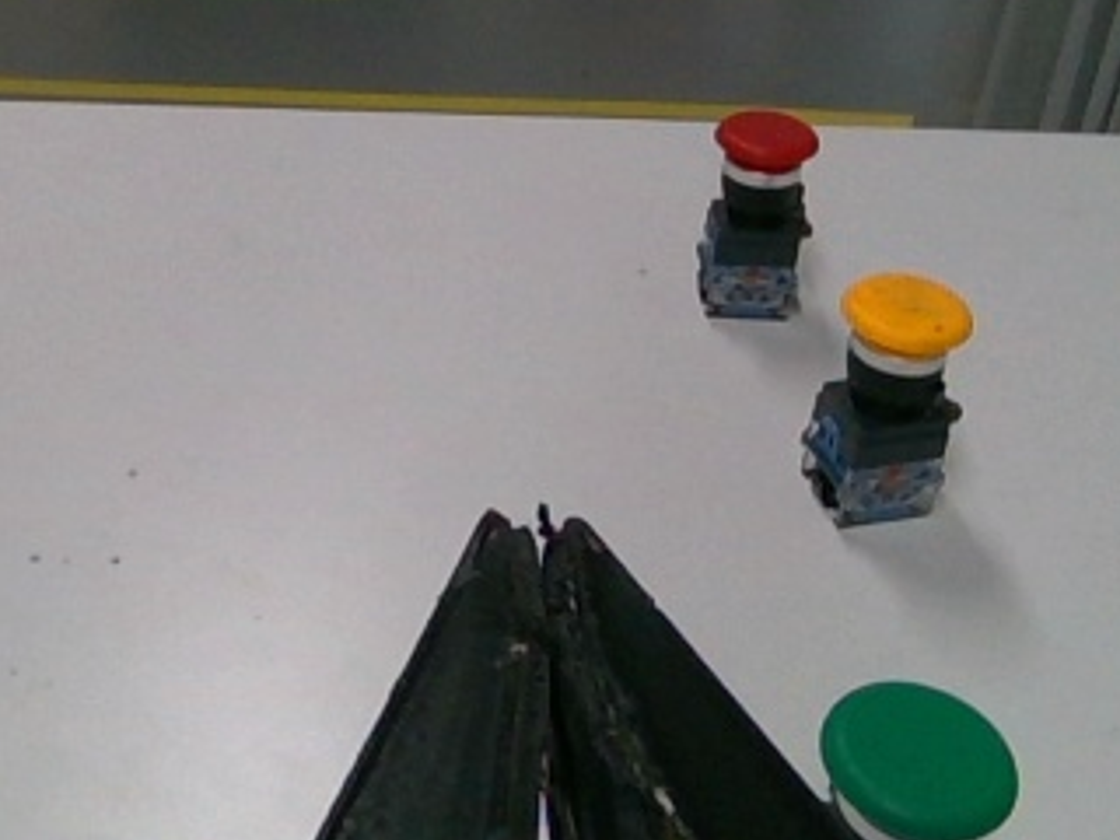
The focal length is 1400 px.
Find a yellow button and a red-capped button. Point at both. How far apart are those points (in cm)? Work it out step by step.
Yellow button: at (918, 316), depth ≈ 40.8 cm
Red-capped button: at (761, 141), depth ≈ 51.1 cm
Offset across the image ≈ 6.2 cm
Depth offset = 51.1 − 40.8 = 10.3 cm
Distance = √(offset across the image² + depth offset²) = √(6.2² + 10.3²) = 12.0 cm
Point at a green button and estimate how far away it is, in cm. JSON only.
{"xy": [918, 761], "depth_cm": 27.1}
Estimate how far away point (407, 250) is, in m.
0.584
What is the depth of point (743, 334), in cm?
53.2
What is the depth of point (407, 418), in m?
0.487
